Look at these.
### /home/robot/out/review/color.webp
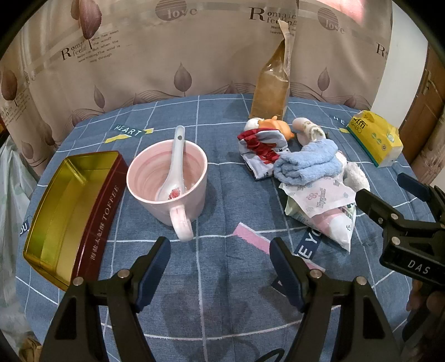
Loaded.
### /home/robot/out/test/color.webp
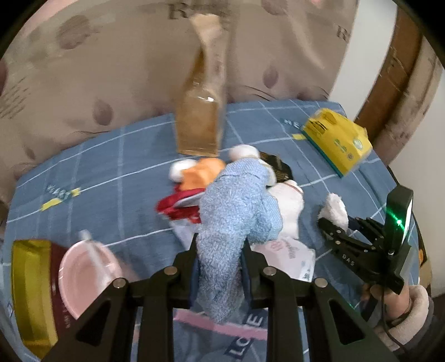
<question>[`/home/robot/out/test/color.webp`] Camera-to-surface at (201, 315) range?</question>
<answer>Roughly 17.2 cm.</answer>
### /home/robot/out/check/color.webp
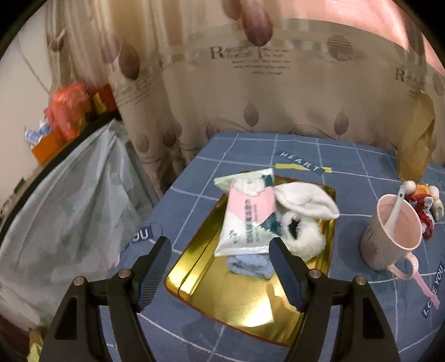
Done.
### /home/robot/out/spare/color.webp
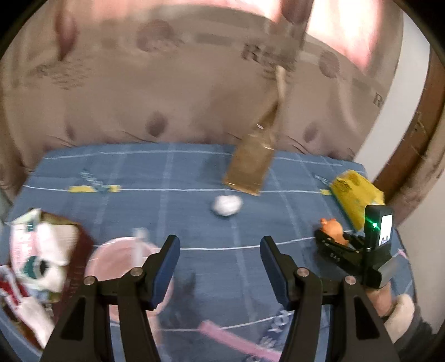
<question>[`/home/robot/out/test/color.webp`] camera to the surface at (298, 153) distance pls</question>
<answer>33.3 cm, roughly.</answer>
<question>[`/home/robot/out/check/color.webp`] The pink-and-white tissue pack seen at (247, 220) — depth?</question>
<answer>I'd say 20.6 cm.</answer>
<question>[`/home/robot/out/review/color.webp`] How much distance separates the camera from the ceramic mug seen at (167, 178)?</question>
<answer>Close to 22.3 cm.</answer>
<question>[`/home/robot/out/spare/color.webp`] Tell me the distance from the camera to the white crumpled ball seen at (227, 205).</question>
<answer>Roughly 28.4 cm from the viewpoint.</answer>
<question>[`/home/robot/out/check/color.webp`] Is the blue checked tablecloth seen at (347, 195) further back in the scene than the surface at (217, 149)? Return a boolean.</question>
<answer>false</answer>
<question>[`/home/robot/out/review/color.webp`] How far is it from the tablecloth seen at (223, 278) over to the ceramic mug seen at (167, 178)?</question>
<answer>~14.7 cm</answer>
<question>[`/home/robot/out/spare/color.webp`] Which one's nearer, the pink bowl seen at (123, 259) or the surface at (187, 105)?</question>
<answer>The pink bowl seen at (123, 259) is closest.</answer>
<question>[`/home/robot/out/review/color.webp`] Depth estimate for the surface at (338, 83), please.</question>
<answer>Around 38.6 cm.</answer>
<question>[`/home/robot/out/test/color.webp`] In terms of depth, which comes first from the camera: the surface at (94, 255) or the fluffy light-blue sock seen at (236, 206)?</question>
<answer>The fluffy light-blue sock seen at (236, 206) sits closer.</answer>
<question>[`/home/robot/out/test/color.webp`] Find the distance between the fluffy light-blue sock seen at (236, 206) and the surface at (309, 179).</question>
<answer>Somewhere around 25.0 cm.</answer>
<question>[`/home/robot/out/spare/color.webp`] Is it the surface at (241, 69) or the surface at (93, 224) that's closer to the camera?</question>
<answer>The surface at (93, 224).</answer>
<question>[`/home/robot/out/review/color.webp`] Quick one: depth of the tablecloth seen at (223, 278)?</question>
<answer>17.8 cm.</answer>
